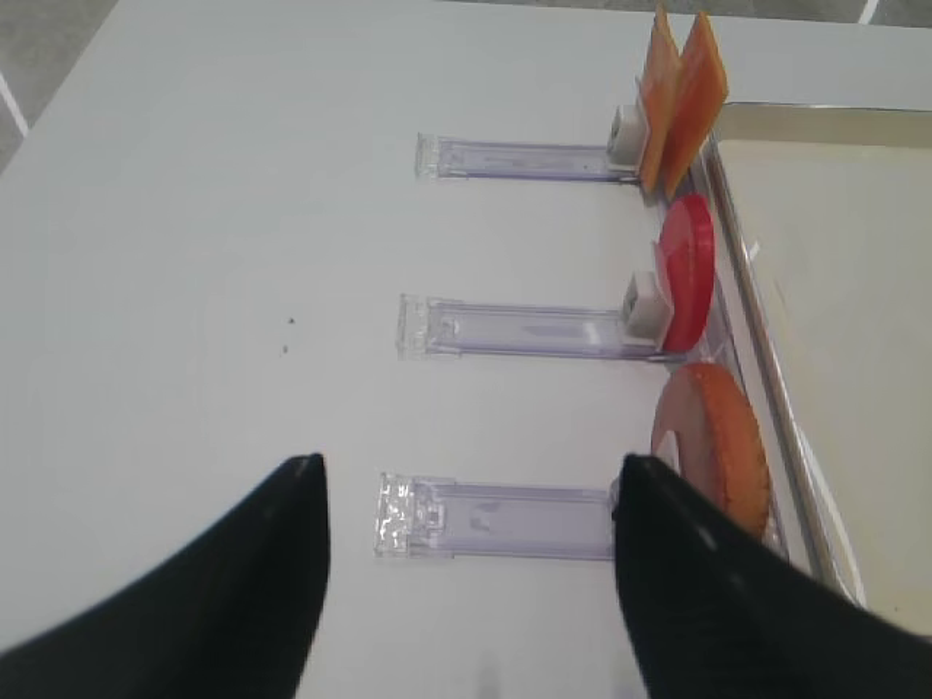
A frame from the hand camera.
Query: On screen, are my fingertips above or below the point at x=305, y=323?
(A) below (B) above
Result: A
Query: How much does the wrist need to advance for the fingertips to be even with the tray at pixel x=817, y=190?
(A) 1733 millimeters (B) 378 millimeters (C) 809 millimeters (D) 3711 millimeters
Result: B
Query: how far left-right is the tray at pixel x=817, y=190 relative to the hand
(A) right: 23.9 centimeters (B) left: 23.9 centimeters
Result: A
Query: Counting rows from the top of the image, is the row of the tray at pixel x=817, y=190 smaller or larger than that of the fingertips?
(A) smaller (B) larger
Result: A
